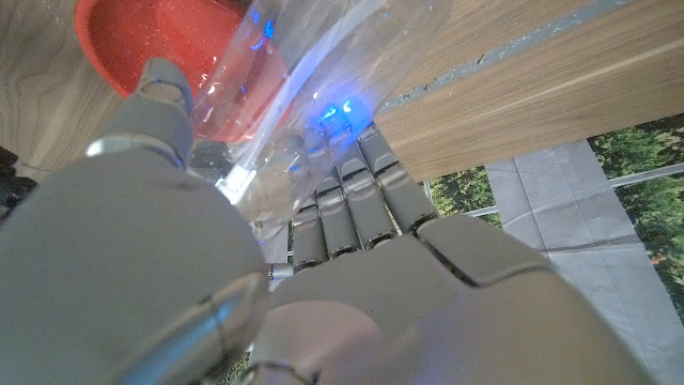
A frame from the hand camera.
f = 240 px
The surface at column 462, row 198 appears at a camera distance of 493 millimeters.
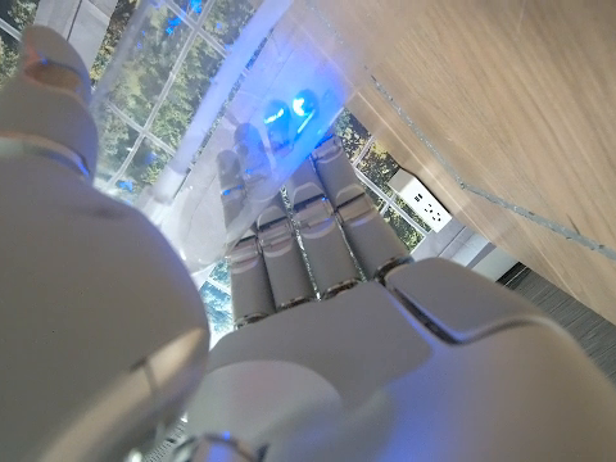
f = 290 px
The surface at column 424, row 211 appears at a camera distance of 672 millimeters.
